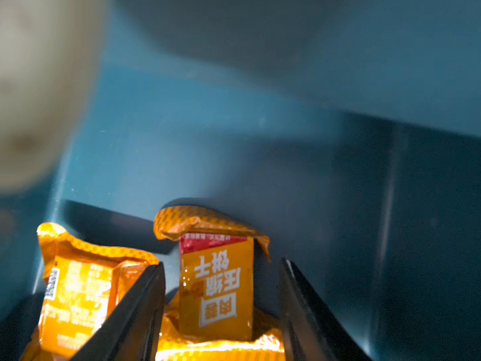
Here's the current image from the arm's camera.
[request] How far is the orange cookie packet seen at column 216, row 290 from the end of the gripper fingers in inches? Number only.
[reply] 0.2
